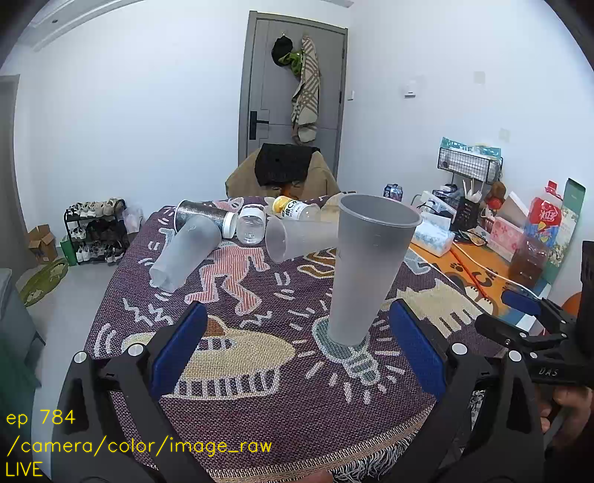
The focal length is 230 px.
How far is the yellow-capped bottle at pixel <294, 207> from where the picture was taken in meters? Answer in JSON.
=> {"answer_m": 0.583}
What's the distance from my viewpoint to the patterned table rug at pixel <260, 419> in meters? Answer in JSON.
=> {"answer_m": 0.177}
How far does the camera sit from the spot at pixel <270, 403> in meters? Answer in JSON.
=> {"answer_m": 0.197}
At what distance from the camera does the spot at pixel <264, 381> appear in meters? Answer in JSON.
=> {"answer_m": 0.222}
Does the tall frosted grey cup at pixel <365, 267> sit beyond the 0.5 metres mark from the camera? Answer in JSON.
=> {"answer": false}
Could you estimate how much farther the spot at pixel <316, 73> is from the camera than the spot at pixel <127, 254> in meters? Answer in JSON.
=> {"answer_m": 1.106}
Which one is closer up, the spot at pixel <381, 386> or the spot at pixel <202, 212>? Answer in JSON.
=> {"answer": "spot at pixel <381, 386>"}
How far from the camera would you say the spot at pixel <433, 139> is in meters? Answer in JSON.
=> {"answer_m": 0.977}
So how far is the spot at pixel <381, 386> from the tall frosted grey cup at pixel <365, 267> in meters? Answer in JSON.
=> {"answer_m": 0.154}
